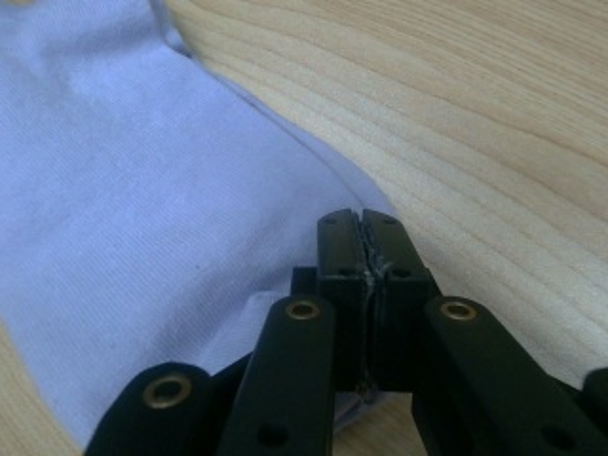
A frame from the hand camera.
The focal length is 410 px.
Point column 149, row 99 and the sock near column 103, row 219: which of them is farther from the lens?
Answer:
Point column 149, row 99.
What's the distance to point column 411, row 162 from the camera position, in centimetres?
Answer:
12.4cm.
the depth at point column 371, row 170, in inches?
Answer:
4.9in.
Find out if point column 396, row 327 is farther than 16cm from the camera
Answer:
No.
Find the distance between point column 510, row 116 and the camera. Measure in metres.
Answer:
0.124m.
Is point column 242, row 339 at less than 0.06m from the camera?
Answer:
No.
